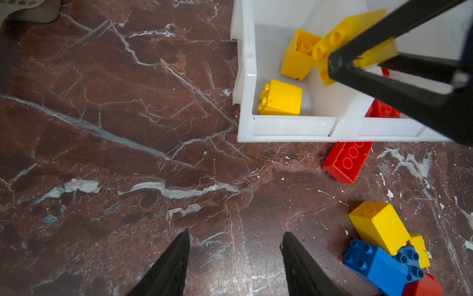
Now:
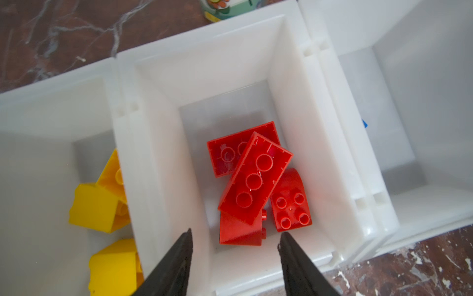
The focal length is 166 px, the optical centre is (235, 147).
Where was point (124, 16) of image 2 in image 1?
out of view
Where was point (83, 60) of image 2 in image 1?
out of view
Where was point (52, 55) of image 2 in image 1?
out of view
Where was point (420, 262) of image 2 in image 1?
[428, 187]
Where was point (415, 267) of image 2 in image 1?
[425, 189]
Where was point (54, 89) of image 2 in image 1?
out of view
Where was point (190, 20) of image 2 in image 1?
out of view
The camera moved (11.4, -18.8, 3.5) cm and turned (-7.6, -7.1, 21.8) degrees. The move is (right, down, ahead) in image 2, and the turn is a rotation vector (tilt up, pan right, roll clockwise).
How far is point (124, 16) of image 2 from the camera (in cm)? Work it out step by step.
In image 1: out of view, so can't triangulate
Depth by eye ≈ 19.7 cm
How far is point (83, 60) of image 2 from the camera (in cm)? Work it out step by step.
In image 1: out of view, so can't triangulate
Depth by eye ≈ 19.3 cm
